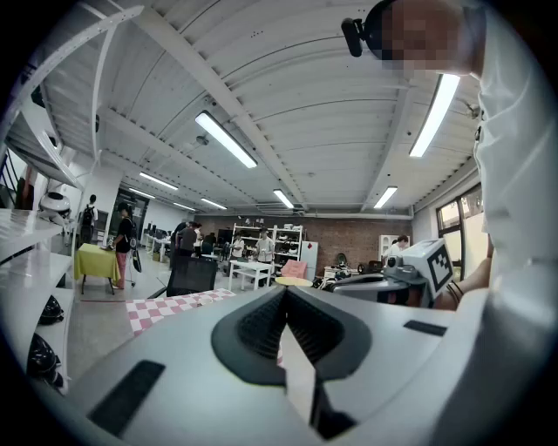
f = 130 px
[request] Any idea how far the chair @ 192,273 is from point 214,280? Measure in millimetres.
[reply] 245 mm
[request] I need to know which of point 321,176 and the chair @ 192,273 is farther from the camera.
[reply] point 321,176
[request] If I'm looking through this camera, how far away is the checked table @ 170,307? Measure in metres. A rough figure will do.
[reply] 0.57 m
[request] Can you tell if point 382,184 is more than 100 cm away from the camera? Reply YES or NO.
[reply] YES
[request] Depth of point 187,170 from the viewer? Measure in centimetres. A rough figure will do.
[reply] 310 cm
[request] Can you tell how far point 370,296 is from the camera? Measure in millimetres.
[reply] 141 mm
